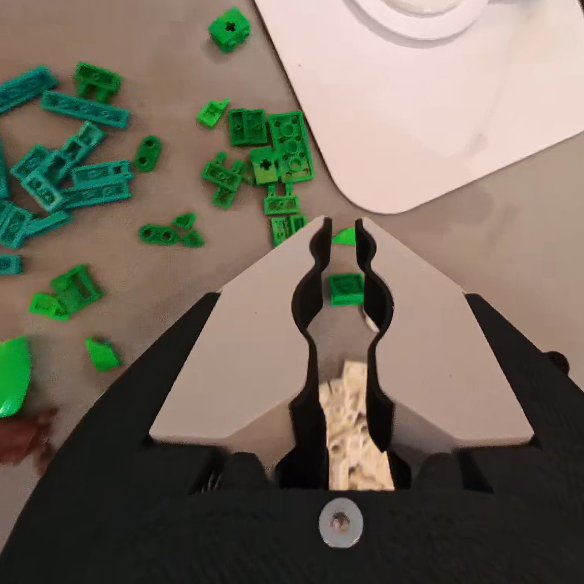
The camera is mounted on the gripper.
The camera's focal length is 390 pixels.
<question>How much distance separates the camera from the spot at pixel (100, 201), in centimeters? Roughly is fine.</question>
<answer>17 cm</answer>
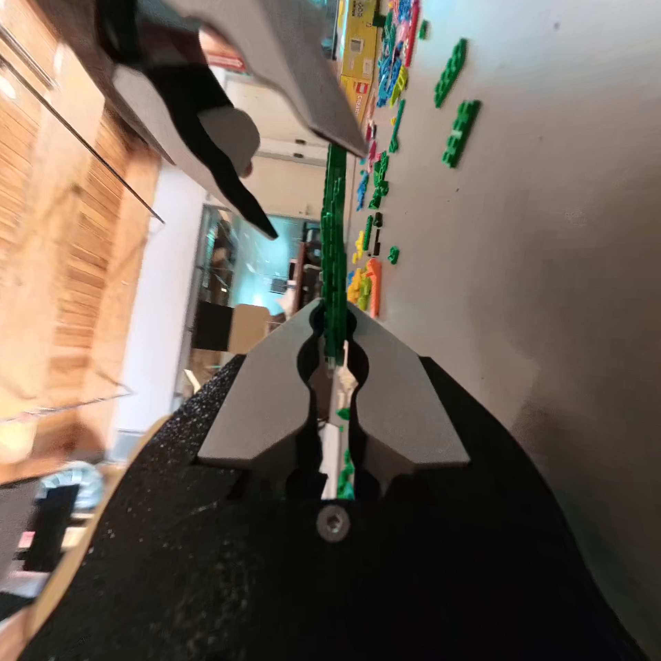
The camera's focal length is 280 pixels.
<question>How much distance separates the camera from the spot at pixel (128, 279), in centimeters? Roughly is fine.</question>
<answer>377 cm</answer>
